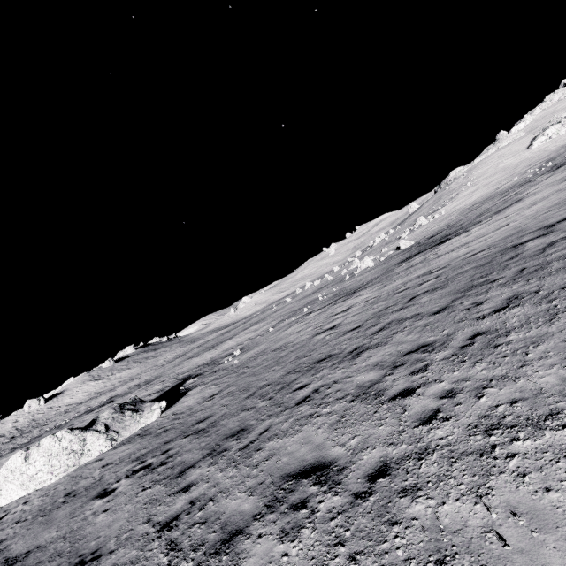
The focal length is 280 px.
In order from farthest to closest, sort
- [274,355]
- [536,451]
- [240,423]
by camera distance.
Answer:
[274,355]
[240,423]
[536,451]

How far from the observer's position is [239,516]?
5.08m

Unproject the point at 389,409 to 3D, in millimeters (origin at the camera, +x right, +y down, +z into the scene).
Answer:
(2143, 2534, 5691)

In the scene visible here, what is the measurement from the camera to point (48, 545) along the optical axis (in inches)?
320

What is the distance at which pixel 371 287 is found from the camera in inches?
829

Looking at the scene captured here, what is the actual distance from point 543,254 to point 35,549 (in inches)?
705

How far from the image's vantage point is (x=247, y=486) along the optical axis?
5.77 m

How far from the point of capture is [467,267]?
40.8ft

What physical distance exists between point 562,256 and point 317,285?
48.3 meters

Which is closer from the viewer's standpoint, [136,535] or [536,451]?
[536,451]

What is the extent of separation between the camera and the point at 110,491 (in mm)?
9727

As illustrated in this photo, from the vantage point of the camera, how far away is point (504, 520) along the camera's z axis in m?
2.92

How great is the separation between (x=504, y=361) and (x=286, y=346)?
43.2 ft

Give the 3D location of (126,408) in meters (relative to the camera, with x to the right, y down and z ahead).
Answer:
(-10.32, 8.23, 18.61)

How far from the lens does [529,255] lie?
9781mm

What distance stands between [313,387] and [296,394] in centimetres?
62

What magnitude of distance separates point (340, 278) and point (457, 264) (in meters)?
32.8

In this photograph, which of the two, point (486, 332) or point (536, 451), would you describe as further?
point (486, 332)

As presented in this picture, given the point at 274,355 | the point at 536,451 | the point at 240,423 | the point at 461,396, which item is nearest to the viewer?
the point at 536,451

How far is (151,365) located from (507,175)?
79.2 m

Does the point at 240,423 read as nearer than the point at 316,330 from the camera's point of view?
Yes

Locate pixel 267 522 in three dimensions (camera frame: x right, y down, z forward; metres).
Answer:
(-0.25, 3.88, 4.59)

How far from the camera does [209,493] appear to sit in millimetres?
6312
